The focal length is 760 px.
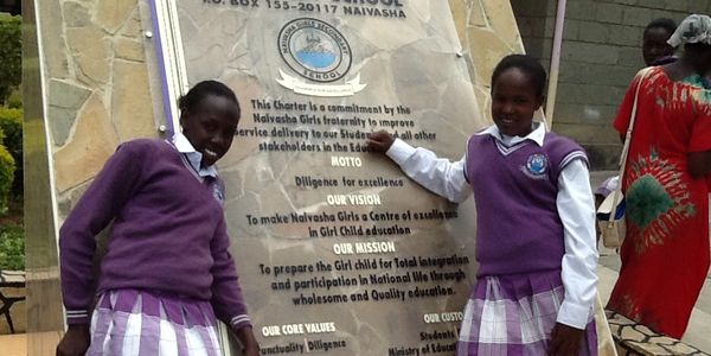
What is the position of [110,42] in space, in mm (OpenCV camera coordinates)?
(-922, -511, 2871)

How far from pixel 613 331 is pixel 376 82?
1770 millimetres

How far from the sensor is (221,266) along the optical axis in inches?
94.3

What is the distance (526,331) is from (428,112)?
108 cm

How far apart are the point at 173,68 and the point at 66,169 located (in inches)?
21.0

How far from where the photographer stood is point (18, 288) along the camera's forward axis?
469cm

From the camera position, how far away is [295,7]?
3193mm

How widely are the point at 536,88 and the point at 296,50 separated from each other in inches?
40.8

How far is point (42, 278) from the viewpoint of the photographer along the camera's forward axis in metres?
3.22

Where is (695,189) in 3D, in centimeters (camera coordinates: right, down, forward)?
(167, 6, 375)

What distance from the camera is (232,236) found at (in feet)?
8.77

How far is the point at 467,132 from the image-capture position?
3.28 m

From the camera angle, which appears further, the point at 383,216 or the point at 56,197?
the point at 383,216

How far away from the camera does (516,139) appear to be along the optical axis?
2625 millimetres

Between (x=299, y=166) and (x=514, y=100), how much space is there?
2.82ft

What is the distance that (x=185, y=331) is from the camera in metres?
2.24

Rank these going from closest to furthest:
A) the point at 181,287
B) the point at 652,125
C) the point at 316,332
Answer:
the point at 181,287, the point at 316,332, the point at 652,125

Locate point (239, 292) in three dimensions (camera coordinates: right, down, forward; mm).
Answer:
(-371, 368, 2449)

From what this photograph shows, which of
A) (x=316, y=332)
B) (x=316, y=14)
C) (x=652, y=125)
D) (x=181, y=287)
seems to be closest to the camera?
(x=181, y=287)

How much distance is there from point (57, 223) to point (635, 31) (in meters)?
8.89

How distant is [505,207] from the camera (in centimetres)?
257

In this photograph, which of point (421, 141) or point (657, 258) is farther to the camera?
point (657, 258)

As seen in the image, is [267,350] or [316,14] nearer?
[267,350]
